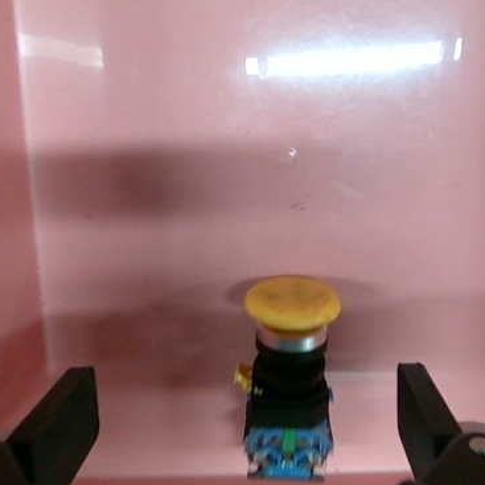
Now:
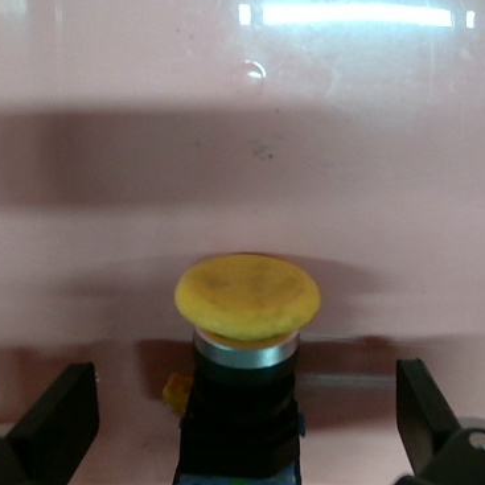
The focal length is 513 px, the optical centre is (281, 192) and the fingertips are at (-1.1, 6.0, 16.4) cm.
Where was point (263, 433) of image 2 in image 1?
[304, 398]
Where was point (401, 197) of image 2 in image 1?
[391, 223]
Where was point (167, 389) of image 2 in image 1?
[236, 372]
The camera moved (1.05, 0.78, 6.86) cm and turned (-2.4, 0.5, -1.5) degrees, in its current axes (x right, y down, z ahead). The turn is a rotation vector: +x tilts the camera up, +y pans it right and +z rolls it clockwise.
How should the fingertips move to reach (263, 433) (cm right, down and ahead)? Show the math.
In image 1: (304, 398)
Lens distortion: small
With the camera's turn undone = (304, 398) rotated by (2.4, -0.5, 1.5) degrees = (294, 374)
Disparity in y = 374 - 433 = -59 px
Pixels from centre = 374 - 192 = 182 px
Depth = (focal length * move down - pixels from centre * move ahead) / disparity = (513 * 0.78 - 182 * 6.86) / (-59) = (400.14 - 1248.52) / (-59) = -848.38 / (-59) = 14.4 cm
Right of the camera = (x - centre x) * depth / focal length = (263 - 281) * 14.4 / 513 = -0.5 cm
Down from the camera = (y - centre y) * depth / focal length = (433 - 192) * 14.4 / 513 = 6.8 cm
Offset = (right, down, depth) - fingertips = (-0.5, 6.8, 14.4) - (-1.1, 6.0, 16.4) = (0.6, 0.8, -2.0) cm
Between the fingers? yes
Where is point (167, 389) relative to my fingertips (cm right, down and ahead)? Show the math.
In image 1: (236, 372)
Lens distortion: small
With the camera's turn undone = (236, 372) rotated by (2.4, -0.5, 1.5) degrees = (228, 347)
Disparity in x = 228 - 167 = 61 px
Pixels from centre = 228 - 281 = -53 px
Depth = (focal length * move right - pixels from centre * move ahead) / disparity = (513 * 1.05 - (-53) * 6.86) / 61 = (538.65 - (-363.58)) / 61 = 902.23 / 61 = 14.8 cm
Right of the camera = (x - centre x) * depth / focal length = (167 - 281) * 14.8 / 513 = -3.3 cm
Down from the camera = (y - centre y) * depth / focal length = (389 - 192) * 14.8 / 513 = 5.7 cm
Offset = (right, down, depth) - fingertips = (-3.3, 5.7, 14.8) - (-1.1, 6.0, 16.4) = (-2.2, -0.3, -1.6) cm
Between the fingers? maybe
